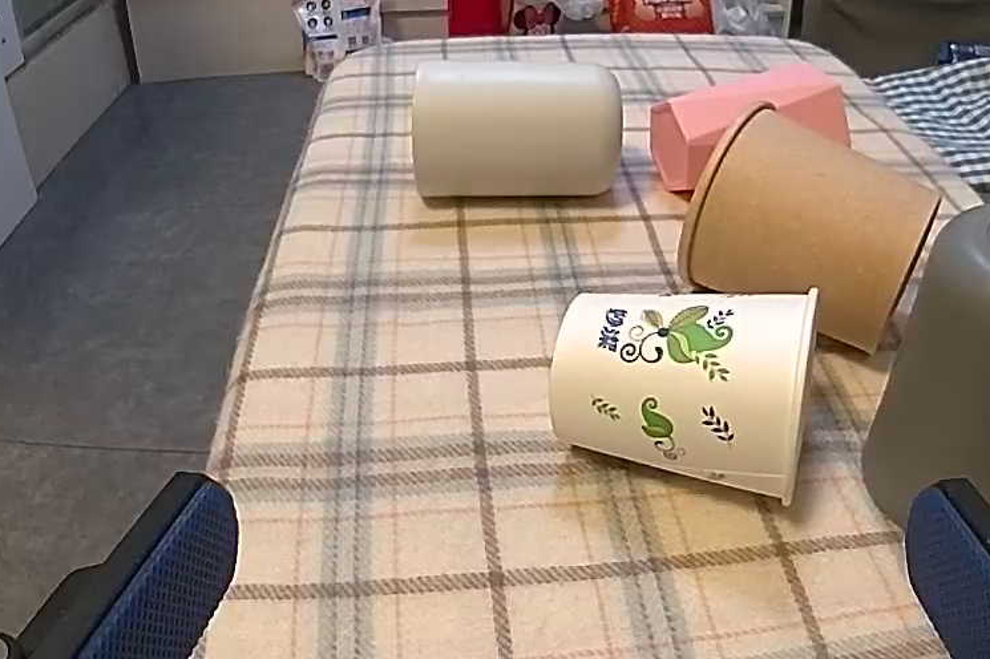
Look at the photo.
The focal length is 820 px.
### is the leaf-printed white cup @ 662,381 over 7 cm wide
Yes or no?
No

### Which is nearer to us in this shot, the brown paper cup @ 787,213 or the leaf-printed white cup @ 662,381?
The leaf-printed white cup is closer.

